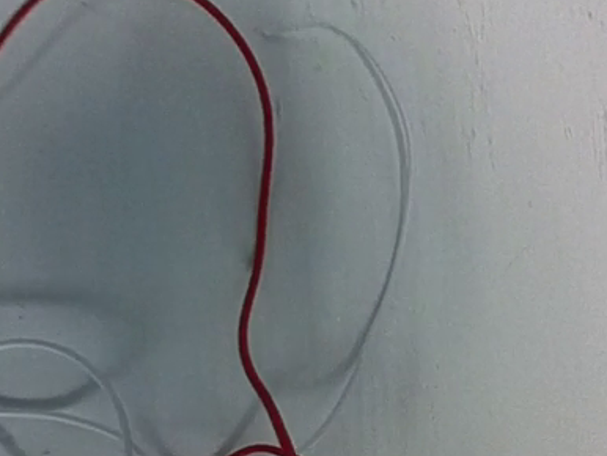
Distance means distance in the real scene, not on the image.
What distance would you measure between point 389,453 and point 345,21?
107 millimetres

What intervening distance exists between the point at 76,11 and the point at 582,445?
0.182 metres

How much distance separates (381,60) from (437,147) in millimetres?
25

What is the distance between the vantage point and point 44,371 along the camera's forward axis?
0.108 m

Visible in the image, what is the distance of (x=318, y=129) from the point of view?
12.4 centimetres

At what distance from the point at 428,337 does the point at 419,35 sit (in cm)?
7.5

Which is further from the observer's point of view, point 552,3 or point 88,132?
point 552,3

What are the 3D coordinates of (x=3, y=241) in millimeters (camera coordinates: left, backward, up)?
(66, -107, -2)

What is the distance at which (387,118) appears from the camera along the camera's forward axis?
0.128m

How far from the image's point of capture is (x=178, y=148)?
0.384 ft

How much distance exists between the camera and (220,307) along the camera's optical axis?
0.118 meters

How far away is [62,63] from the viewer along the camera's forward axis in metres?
0.112

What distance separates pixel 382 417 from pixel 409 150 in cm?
6.5

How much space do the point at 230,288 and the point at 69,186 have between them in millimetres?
43

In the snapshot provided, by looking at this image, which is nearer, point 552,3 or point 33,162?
point 33,162

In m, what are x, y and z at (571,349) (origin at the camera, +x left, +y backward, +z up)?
(-0.077, -0.139, -0.033)

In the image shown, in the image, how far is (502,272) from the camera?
134 millimetres

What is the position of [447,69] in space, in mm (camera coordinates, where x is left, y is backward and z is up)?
(-38, -133, 41)

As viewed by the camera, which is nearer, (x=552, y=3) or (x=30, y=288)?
(x=30, y=288)

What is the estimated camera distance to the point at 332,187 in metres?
0.125

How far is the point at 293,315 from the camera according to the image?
12.1cm
